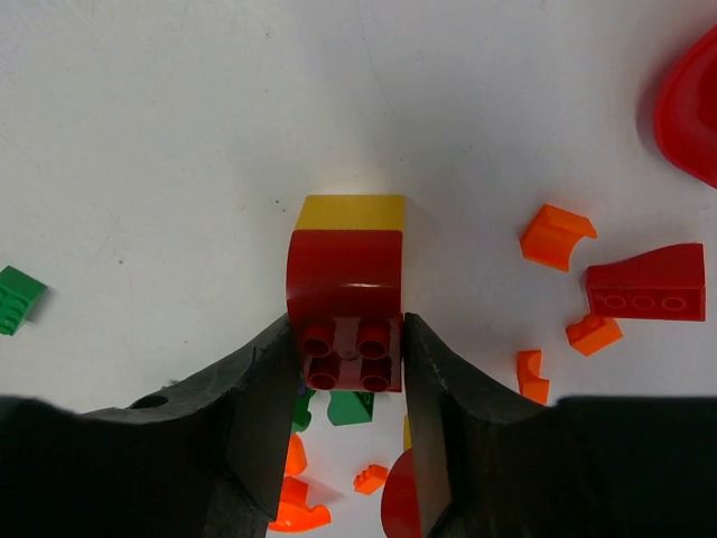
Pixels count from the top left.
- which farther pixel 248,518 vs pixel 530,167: pixel 530,167
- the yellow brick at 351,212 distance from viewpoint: 0.13 metres
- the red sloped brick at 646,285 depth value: 0.14 metres
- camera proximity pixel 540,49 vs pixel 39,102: pixel 540,49
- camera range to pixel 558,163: 0.13 metres
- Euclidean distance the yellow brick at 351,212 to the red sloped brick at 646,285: 0.10 metres
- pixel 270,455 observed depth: 0.10 metres
